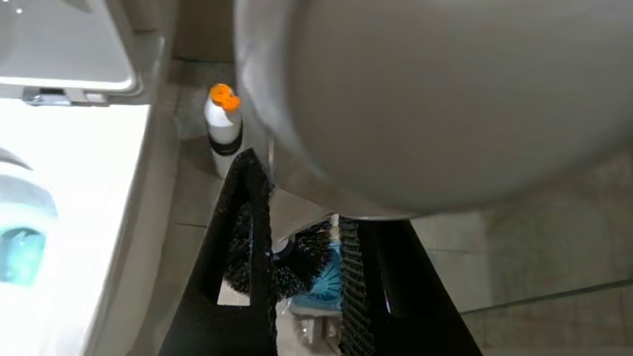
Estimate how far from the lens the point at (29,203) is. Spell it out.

Sixty-two centimetres

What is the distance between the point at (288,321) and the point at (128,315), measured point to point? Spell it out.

Twenty-eight centimetres

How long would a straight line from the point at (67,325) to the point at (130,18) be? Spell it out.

Thirty-two centimetres

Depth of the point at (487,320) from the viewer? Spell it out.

Ninety-one centimetres

